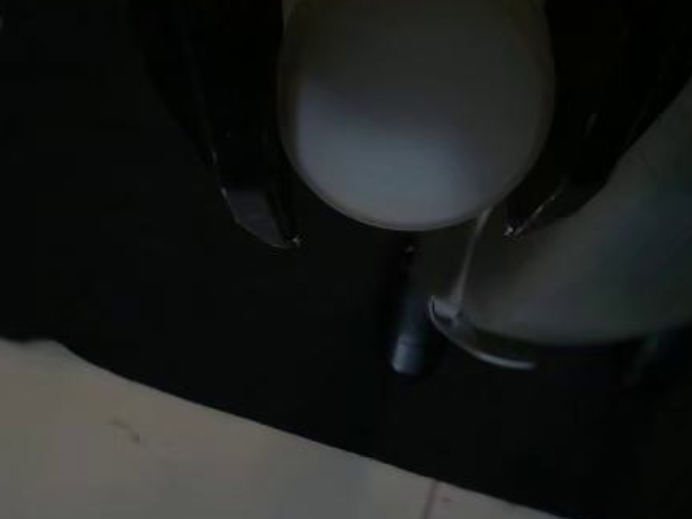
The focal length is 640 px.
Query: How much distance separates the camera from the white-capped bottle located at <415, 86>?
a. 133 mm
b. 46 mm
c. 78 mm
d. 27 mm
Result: c.
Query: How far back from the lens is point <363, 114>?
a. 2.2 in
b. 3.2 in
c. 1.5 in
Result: b.
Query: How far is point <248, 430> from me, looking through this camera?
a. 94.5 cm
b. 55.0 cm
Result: b.
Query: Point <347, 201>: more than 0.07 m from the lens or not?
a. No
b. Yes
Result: b.
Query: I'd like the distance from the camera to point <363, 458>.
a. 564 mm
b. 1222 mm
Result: a.
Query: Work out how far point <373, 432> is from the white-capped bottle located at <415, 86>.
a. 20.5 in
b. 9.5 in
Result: a.
